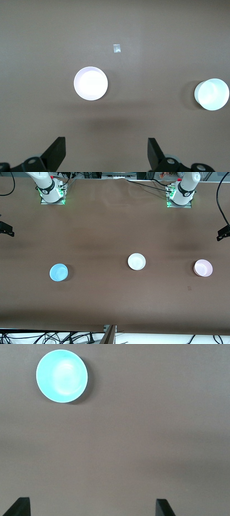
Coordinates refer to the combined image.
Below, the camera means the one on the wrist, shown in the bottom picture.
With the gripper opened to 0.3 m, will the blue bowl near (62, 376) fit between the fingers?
Yes
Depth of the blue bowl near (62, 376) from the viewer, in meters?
0.530 m
